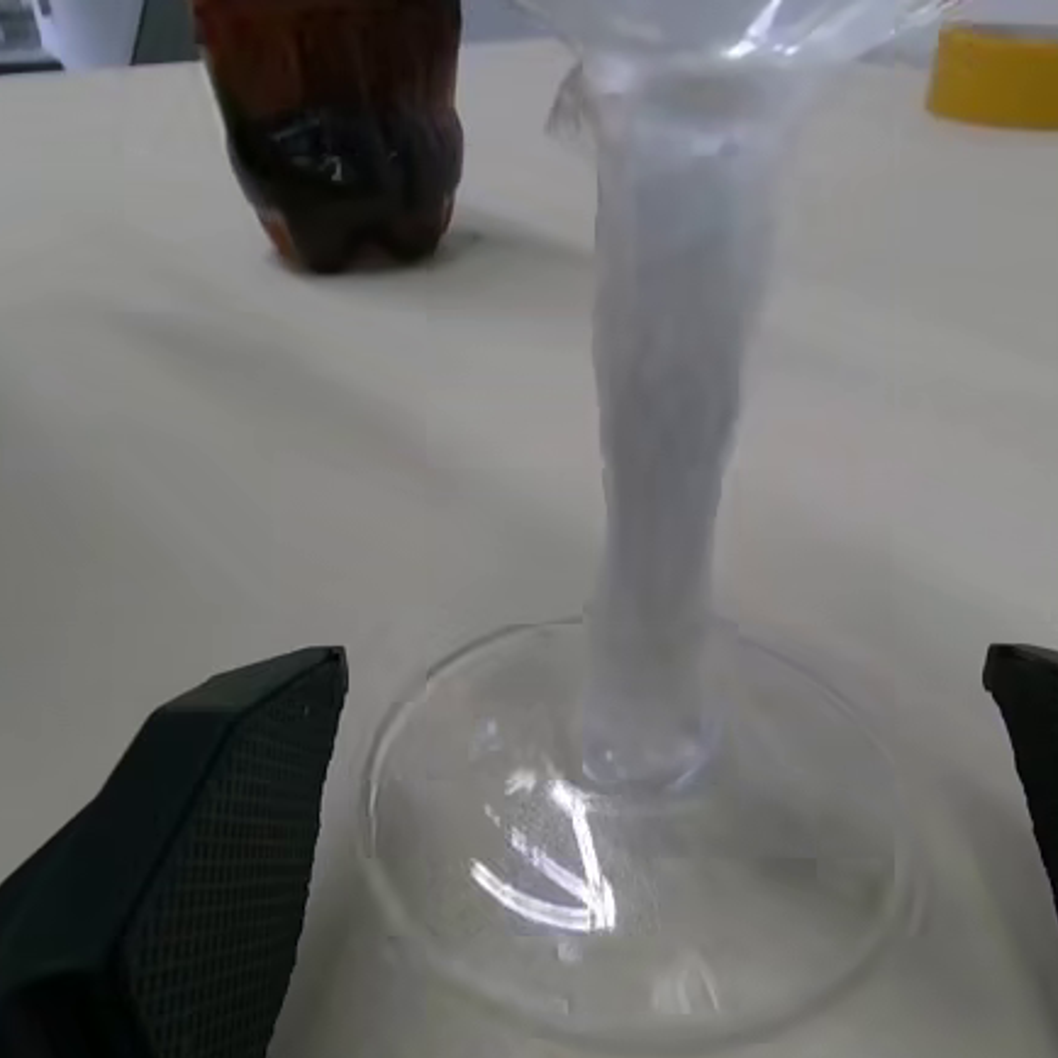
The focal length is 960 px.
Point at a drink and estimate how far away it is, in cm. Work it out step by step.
Location: (330, 86)
Edge pixels: (227, 136), (461, 136)
Size in the image = 461 − 227 = 234 px
Actual size ≈ 6.7 cm
Depth = focal length × actual size ÷ size in the image = 960 × 6.7 ÷ 234 = 27.5 cm
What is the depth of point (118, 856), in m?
0.060
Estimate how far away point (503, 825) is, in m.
0.122
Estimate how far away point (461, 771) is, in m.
0.128
